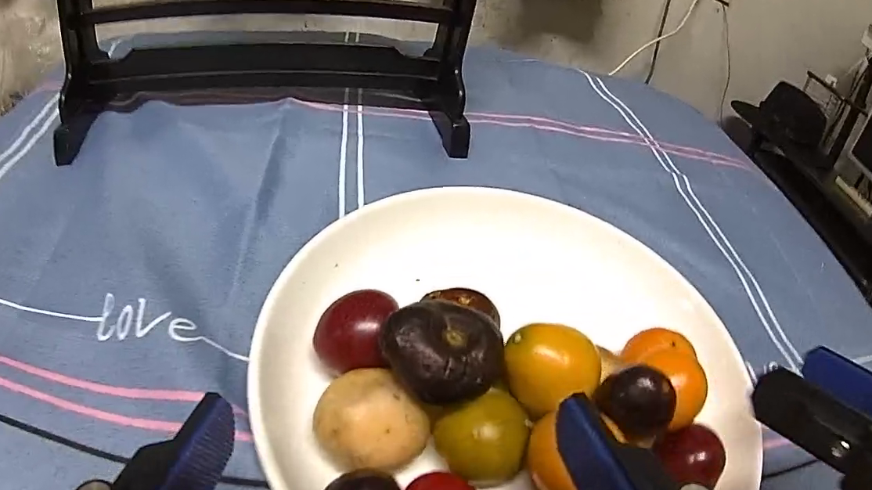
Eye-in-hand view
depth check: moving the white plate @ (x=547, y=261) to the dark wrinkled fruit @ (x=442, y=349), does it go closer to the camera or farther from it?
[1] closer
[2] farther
1
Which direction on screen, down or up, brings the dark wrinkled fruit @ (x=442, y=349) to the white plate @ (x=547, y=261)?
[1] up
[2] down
1
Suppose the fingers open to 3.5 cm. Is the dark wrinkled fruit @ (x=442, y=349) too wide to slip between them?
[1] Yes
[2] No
1
